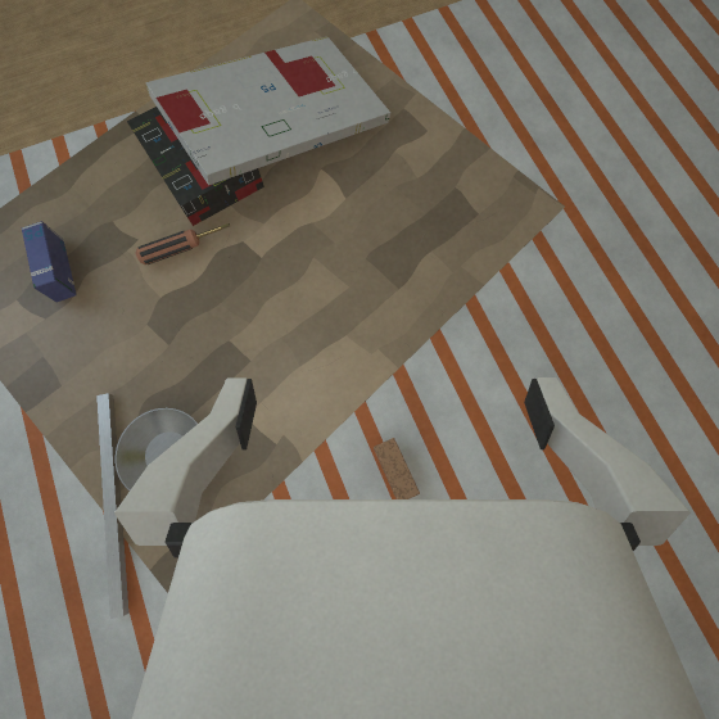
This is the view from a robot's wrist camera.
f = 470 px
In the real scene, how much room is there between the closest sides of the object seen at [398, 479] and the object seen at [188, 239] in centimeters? About 28.3 centimeters.
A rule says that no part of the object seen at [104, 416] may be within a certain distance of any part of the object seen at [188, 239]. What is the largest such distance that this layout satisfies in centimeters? About 14.1 centimeters.
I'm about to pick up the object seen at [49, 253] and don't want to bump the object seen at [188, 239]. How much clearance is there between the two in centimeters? About 7.5 centimeters.
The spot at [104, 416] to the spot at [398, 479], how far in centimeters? About 28.8 centimeters.
